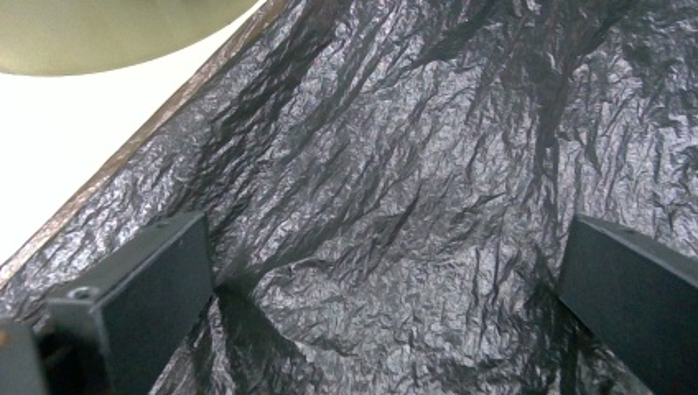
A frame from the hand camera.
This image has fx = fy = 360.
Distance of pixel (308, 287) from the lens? It's 109 millimeters away.
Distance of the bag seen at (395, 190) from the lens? It's 121 millimeters away.
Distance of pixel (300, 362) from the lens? It's 101 millimeters away.
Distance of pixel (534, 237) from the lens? It's 98 millimeters away.
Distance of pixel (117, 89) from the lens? It's 129 millimeters away.
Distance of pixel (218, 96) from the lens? It's 130 millimeters away.
